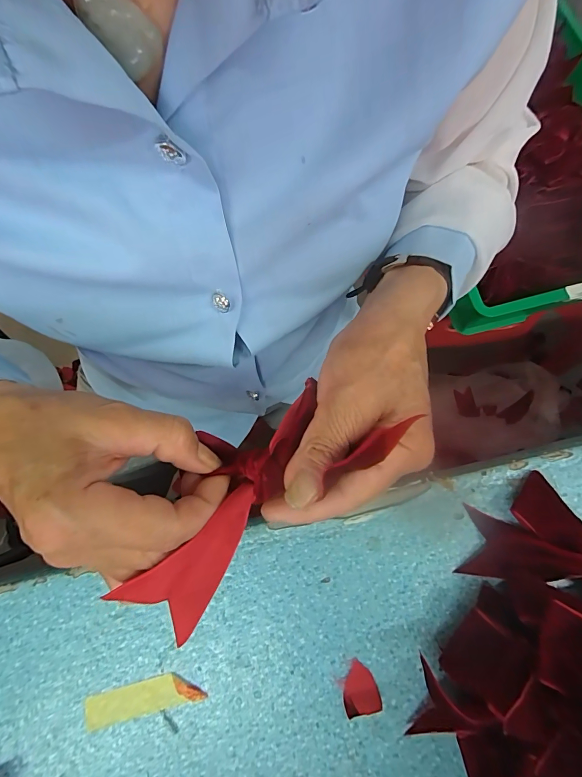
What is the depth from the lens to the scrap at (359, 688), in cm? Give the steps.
Edge pixels: (352, 659), (367, 716)
Physical size across the line of sight ≈ 3.5 cm
Apparent size = √((367 - 352)² + (716 - 659)²) = 59 px
Focal length ≈ 360 px
Depth = focal length × physical size / apparent size = 360 × 3.5 / 59 = 21.4 cm
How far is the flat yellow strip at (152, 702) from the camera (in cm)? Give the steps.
Edge pixels: (84, 719), (199, 687)
Physical size across the line of sight ≈ 7.3 cm
Apparent size = √((199 - 84)² + (719 - 687)²) = 119 px
Depth = focal length × physical size / apparent size = 360 × 7.3 / 119 = 22.1 cm
